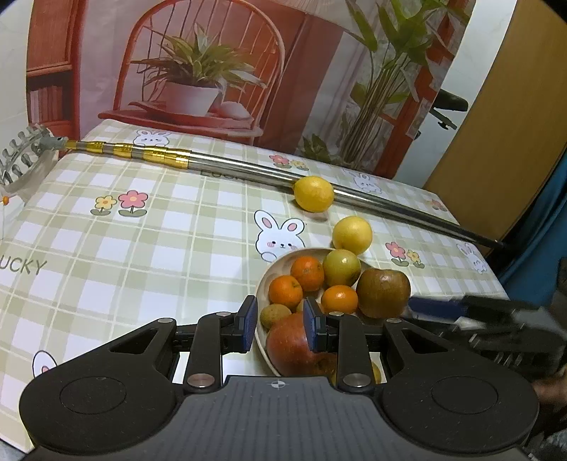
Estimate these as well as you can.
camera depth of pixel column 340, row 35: 508 mm
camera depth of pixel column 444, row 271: 415 mm
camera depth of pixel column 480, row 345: 162 mm
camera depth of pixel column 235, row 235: 323 mm
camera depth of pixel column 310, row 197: 380 mm
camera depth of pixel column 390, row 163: 816 mm
